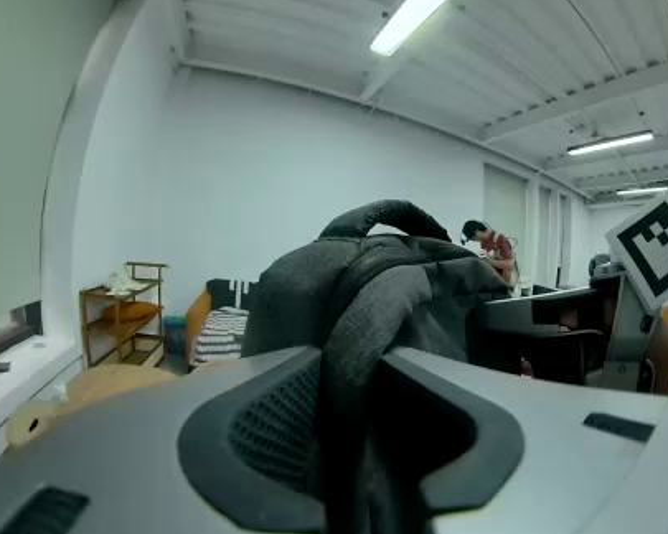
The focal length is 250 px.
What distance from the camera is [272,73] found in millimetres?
2311

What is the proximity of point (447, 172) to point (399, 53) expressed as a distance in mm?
2069

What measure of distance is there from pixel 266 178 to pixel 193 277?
1.36 m

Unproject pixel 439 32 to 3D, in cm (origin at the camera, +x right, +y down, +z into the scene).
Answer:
(97.3, -216.8, 159.6)

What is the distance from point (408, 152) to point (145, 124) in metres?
3.18

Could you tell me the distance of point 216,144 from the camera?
244.3 centimetres

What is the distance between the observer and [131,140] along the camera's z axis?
1.65 m

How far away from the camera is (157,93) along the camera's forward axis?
182.8 centimetres

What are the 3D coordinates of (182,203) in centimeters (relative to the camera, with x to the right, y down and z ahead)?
(-164.3, -64.0, 242.5)

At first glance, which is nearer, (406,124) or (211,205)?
(211,205)

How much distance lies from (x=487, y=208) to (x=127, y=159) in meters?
5.00

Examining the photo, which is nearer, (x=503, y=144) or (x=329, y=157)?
(x=329, y=157)

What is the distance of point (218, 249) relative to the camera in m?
2.62

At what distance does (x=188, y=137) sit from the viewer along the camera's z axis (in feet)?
7.65

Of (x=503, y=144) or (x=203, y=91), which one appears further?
(x=503, y=144)

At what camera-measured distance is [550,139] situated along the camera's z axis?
3051 millimetres

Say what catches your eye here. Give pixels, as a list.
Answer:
- bag (380, 276)

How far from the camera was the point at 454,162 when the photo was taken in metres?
3.47
